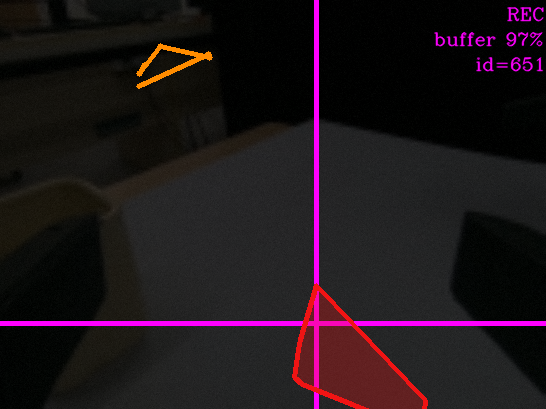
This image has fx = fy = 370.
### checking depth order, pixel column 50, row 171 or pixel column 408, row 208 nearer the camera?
Pixel column 408, row 208.

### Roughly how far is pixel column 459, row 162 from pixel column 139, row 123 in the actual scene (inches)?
About 56.0 in.

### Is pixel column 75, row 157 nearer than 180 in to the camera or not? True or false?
True.

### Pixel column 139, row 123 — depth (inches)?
About 63.9 in.

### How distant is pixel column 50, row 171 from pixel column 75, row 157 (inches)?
About 8.4 in.

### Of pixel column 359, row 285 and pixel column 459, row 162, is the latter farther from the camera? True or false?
True.

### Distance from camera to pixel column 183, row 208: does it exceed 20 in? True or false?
False.

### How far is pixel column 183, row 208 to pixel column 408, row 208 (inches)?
About 10.1 in.

